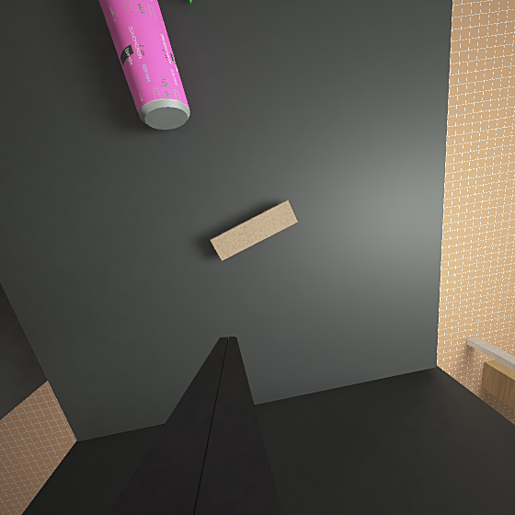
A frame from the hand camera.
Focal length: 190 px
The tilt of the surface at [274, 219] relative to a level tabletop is 0°.
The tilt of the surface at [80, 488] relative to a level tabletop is 90°.
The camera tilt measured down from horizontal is 77°.
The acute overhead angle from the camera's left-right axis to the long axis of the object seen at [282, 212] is 27°.
